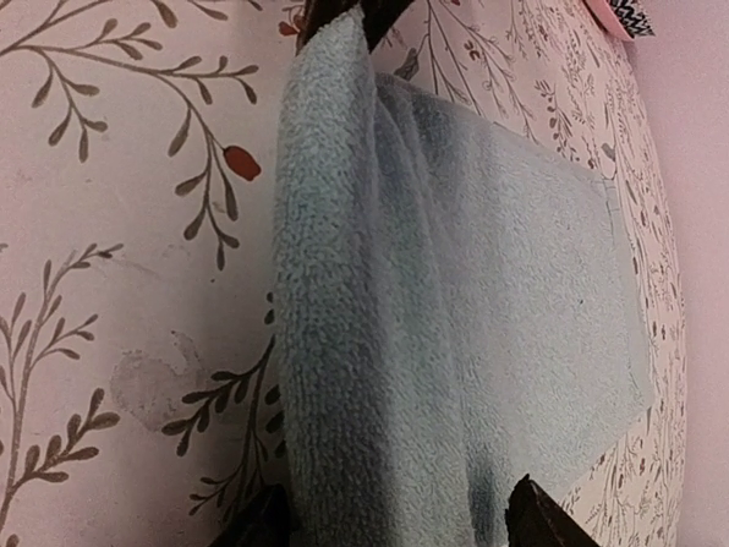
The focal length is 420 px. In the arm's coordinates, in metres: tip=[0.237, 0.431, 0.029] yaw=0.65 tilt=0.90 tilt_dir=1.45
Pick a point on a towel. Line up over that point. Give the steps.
Towel: at (466, 354)
Spot straight below the gripper: (398, 504)
Error right in the picture: about 0.038 m
Error up in the picture: about 0.037 m
Picture right, in the arm's axes = (cos(yaw), sin(yaw)) = (cos(0.65), sin(0.65)) = (0.796, 0.605)
Picture up, in the arm's axes = (-sin(yaw), cos(yaw)) = (-0.605, 0.796)
Move = error right * picture right + error up * picture up = 0.038 * (0.796, 0.605) + 0.037 * (-0.605, 0.796) = (0.008, 0.052) m
New position = tip + move = (0.237, 0.431) + (0.008, 0.052) = (0.245, 0.483) m
Distance to move = sqrt(0.008^2 + 0.052^2) = 0.053 m
Already lined up (within 0.02 m)? 0.053 >= 0.02, so no
